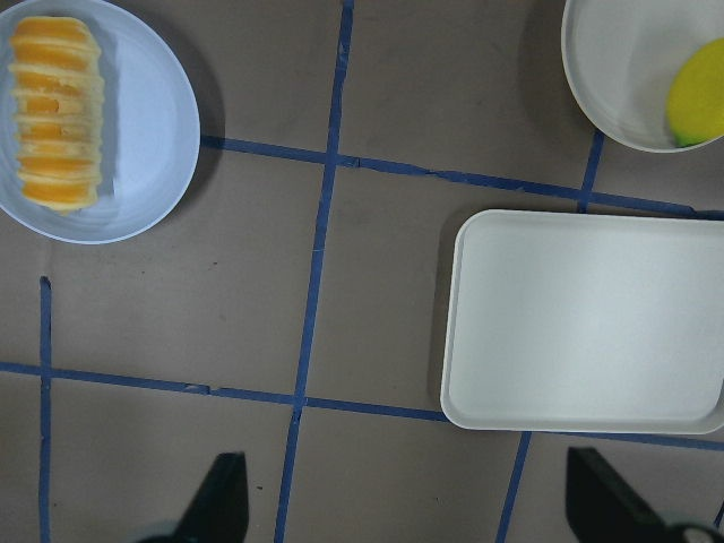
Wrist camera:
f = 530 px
### Along the hand's own axes, what displacement gets it to the bread?
The fingertips will meet the bread after a gripper-frame move of 24.9 centimeters left, 17.6 centimeters up and 26.6 centimeters forward.

